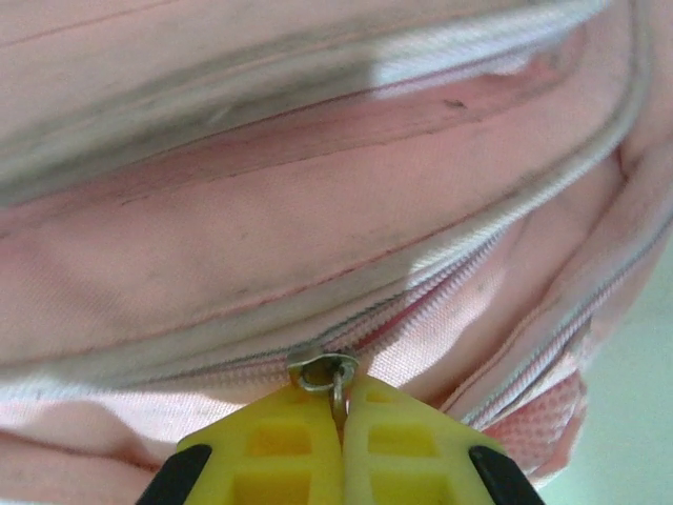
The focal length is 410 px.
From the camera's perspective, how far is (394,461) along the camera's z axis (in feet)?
0.199

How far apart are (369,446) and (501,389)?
0.058 metres

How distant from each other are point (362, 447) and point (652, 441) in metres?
0.176

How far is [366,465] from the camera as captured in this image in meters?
0.059

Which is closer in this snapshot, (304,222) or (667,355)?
(304,222)

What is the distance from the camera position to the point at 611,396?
17.5 centimetres

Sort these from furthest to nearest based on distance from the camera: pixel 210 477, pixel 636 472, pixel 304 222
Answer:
pixel 636 472, pixel 304 222, pixel 210 477

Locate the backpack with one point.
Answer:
[263,210]

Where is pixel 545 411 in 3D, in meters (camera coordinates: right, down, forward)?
(0.064, 0.048, 0.124)

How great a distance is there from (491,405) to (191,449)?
0.080m

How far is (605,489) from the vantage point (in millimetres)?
172

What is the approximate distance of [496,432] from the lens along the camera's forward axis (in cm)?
12.3

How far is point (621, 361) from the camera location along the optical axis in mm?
176

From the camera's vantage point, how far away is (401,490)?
2.38 inches

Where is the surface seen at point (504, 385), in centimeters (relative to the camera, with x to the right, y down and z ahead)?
(4.5, 3.6, 11.0)

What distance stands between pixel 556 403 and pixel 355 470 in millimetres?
94

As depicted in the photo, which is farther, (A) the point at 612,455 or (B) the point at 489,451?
(A) the point at 612,455

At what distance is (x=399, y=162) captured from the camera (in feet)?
0.335
